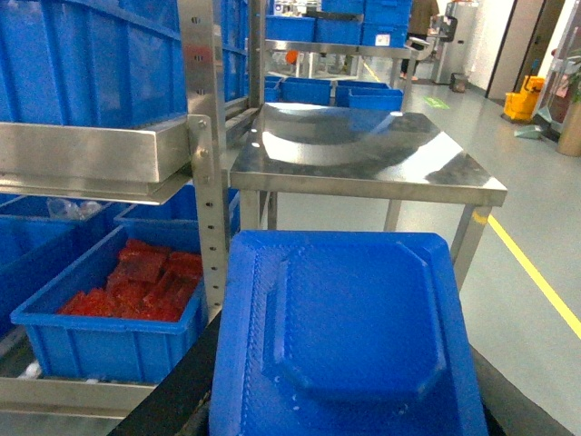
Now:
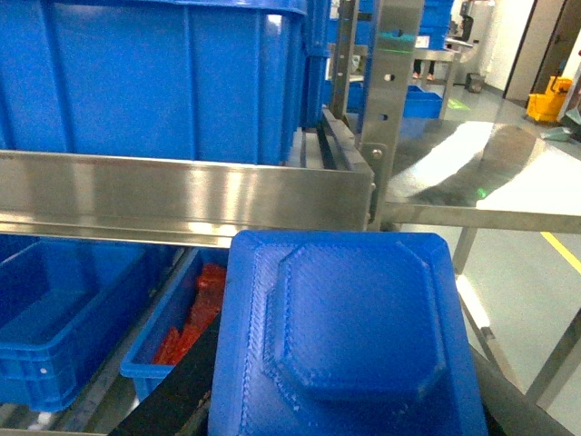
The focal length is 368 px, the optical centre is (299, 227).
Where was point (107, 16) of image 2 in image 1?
out of view
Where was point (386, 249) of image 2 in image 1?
on the gripper
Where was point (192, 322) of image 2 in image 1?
[105, 288]
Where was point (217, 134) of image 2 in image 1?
[30, 98]
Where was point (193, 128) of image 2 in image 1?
[7, 92]
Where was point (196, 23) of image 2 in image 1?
out of view
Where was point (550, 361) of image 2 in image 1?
hidden
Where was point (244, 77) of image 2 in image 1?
[41, 50]
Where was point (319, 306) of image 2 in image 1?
moved
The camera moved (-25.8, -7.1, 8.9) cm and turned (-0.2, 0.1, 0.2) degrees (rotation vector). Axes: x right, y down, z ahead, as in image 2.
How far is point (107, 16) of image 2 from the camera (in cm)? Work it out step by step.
In image 1: out of view, so can't triangulate
Estimated depth ≈ 32.6 cm
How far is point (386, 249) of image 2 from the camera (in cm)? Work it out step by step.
In image 1: it moves with the camera, so can't triangulate
Estimated depth ≈ 6.9 cm
